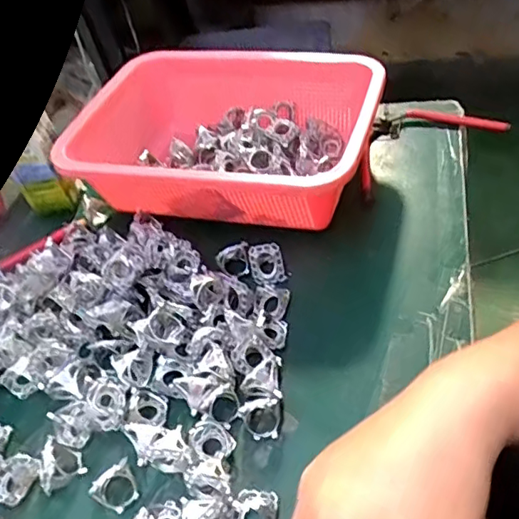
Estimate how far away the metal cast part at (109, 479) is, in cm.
33.4
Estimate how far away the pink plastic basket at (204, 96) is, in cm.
50.6
